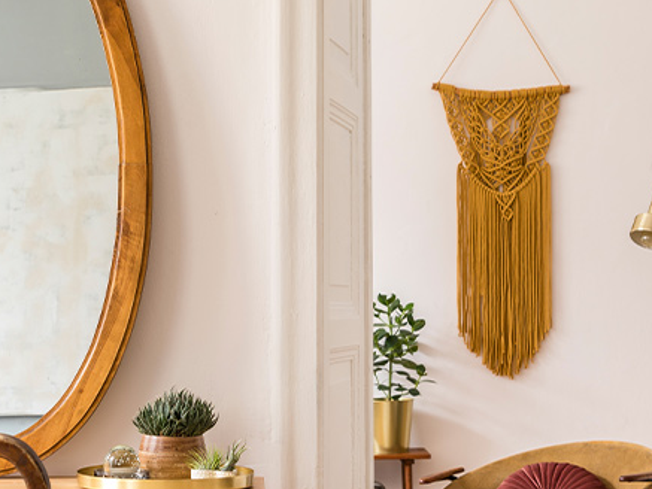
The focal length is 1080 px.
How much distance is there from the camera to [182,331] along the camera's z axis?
2.40 metres

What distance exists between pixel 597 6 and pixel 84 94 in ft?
11.2

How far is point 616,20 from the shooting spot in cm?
520

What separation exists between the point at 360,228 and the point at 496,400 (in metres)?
2.62

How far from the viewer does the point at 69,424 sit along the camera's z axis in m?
2.32

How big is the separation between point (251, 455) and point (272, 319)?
308 millimetres

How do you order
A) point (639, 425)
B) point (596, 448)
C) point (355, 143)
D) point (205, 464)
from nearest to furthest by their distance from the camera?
point (205, 464) → point (355, 143) → point (596, 448) → point (639, 425)

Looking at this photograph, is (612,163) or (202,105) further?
(612,163)

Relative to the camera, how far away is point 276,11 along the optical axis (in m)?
2.39

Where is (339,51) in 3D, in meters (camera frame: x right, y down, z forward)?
(0.03, -0.45, 2.53)

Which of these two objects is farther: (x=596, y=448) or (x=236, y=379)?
(x=596, y=448)

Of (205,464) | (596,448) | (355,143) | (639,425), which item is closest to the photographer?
(205,464)

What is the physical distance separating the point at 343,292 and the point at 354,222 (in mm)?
181

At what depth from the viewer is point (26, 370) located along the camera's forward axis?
2.35 metres

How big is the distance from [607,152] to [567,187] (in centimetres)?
25

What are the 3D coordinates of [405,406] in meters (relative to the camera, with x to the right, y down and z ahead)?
(0.34, 0.71, 4.75)

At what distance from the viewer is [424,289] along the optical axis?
16.7 ft

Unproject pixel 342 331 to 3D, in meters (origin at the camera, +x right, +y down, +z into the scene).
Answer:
(0.04, 0.20, 2.51)

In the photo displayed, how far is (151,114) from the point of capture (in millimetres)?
2419

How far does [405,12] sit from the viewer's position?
202 inches

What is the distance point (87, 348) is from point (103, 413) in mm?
158

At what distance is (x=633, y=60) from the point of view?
519 centimetres

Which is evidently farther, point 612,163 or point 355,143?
point 612,163
